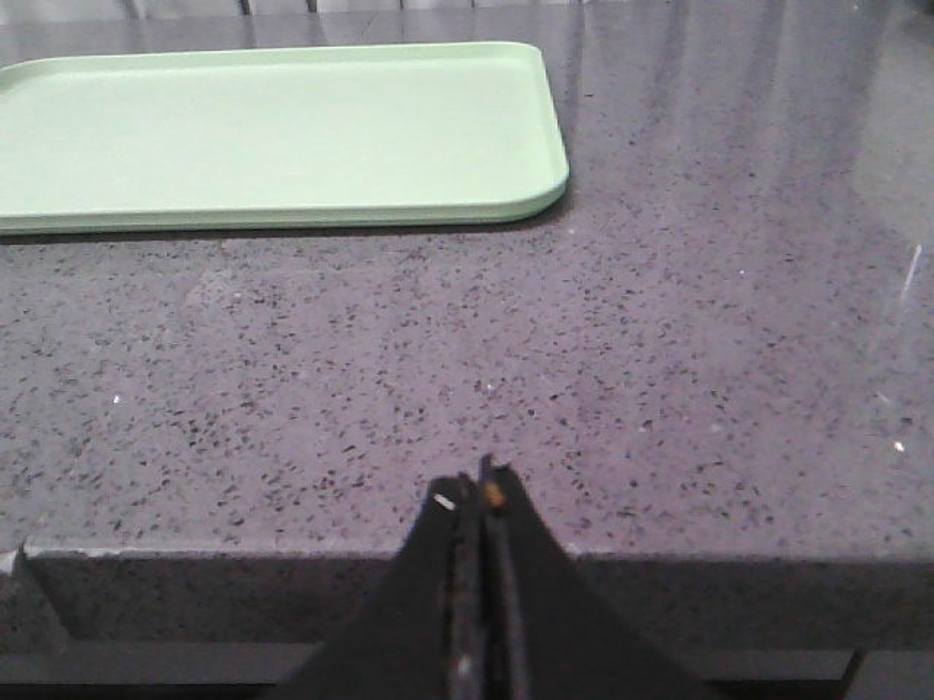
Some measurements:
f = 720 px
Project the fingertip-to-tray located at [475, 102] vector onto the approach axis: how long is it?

~360mm

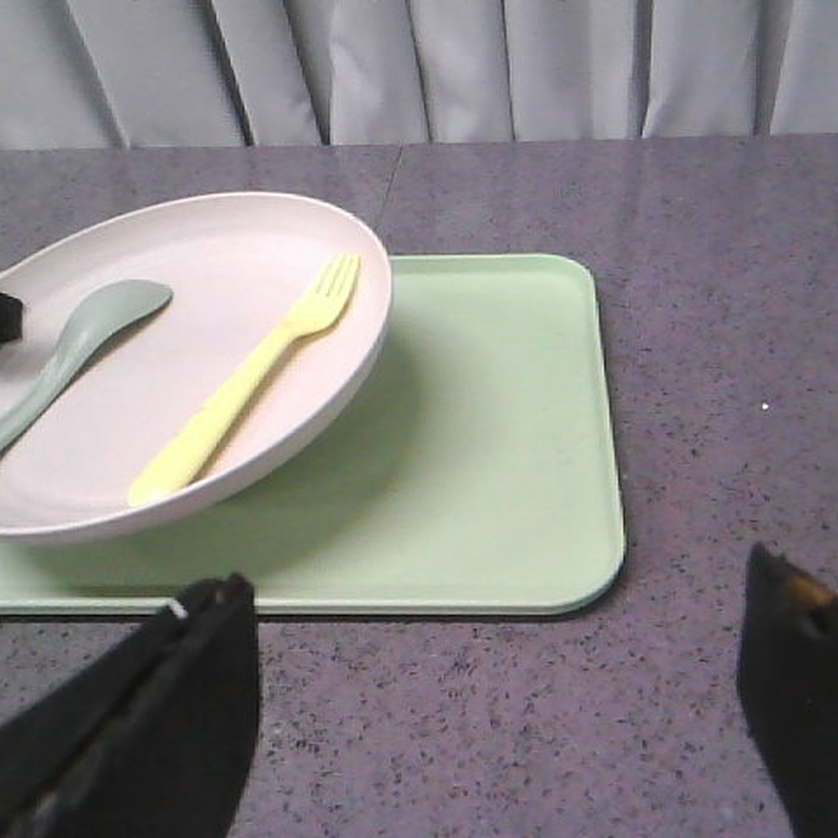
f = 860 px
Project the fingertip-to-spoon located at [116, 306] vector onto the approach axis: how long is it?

~365mm

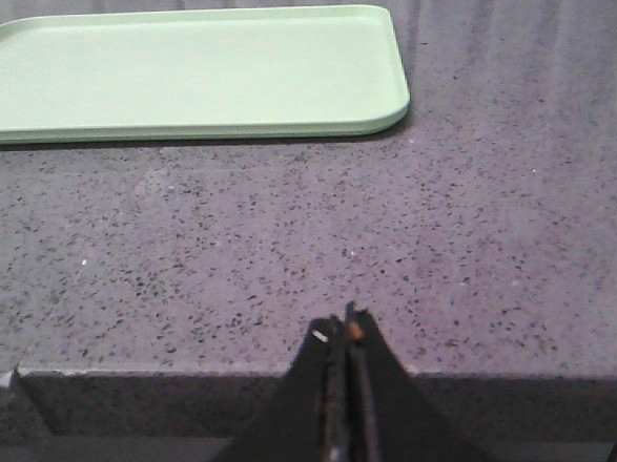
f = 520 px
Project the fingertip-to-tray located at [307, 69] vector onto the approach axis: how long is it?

~316mm

